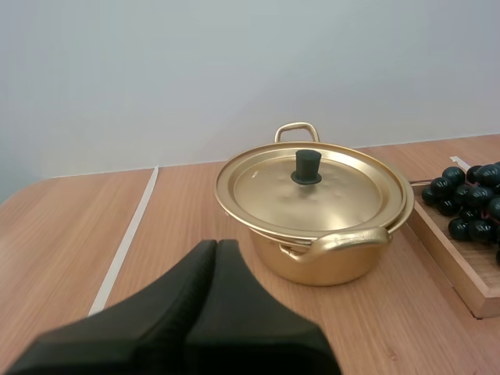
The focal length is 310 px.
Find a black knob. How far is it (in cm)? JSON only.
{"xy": [308, 159], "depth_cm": 26.4}
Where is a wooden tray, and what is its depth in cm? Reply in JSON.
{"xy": [467, 263], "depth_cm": 25.1}
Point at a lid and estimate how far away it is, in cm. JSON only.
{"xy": [294, 191], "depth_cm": 26.7}
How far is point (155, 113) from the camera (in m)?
0.448
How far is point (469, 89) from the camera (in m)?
0.455
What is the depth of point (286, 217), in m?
0.241
